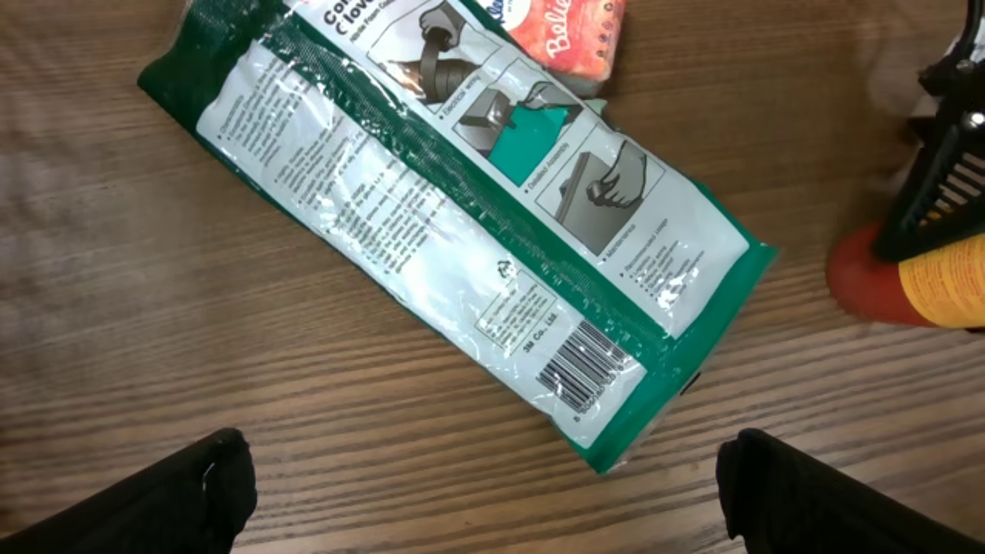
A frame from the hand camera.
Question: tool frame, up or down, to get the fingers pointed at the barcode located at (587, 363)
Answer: down

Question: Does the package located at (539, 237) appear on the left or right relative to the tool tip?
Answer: right

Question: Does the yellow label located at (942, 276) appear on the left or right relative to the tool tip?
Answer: right

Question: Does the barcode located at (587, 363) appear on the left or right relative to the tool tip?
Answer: right

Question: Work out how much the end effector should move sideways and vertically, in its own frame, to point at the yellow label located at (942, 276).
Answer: right: 20.7 cm, then down: 2.7 cm

